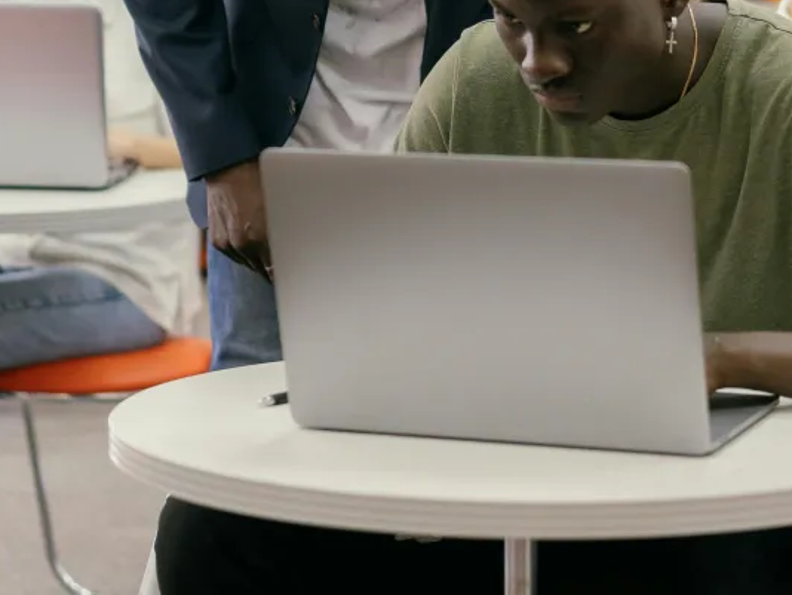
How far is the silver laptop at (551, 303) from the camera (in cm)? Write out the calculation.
Opposite edges: (286, 387), (778, 400)
Actual span: about 33.8 cm
Span in pixels = sqrt((778 - 286)^2 + (400 - 387)^2) = 492 px
Focal length: about 3130 px
Depth = focal length * actual span / span in pixels = 3130 * 33.8 / 492 = 215.0 cm
